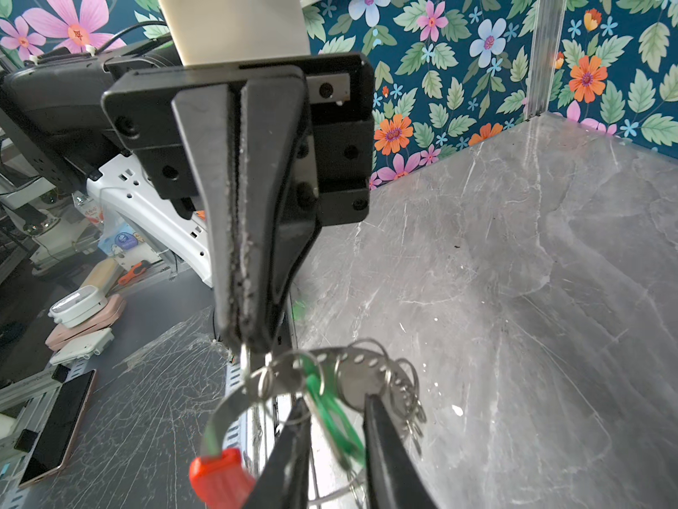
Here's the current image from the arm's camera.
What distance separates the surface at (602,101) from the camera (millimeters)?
Roughly 593 mm from the viewpoint.
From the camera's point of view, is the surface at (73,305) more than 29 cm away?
yes
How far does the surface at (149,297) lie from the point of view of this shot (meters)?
Maybe 0.691 m.
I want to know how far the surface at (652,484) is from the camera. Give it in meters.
Close to 0.269 m.
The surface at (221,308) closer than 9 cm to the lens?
yes
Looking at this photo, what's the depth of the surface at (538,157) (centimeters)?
Somewhere near 60.3 cm.
